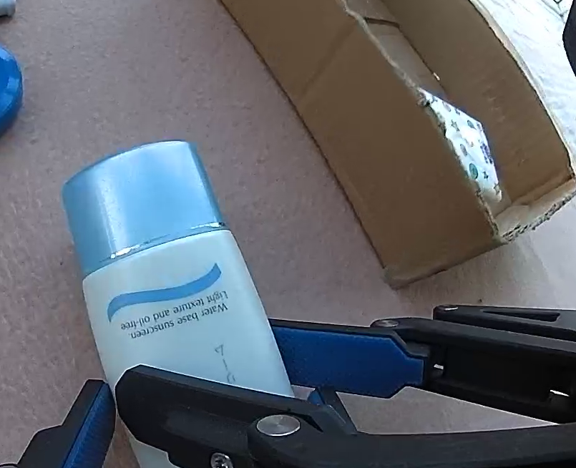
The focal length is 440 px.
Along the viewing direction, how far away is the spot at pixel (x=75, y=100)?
196 millimetres.
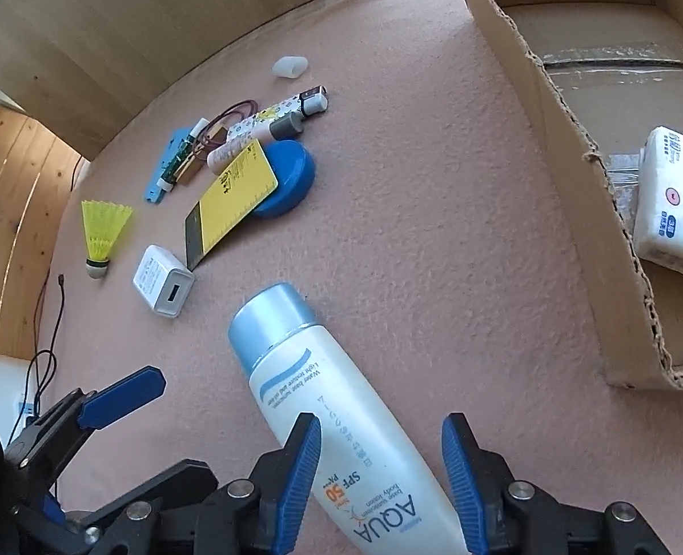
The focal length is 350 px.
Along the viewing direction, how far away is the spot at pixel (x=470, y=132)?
162 millimetres.
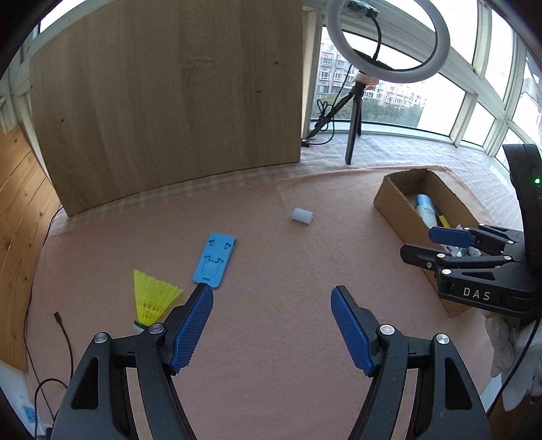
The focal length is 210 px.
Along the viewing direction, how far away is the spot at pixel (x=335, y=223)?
319 millimetres.
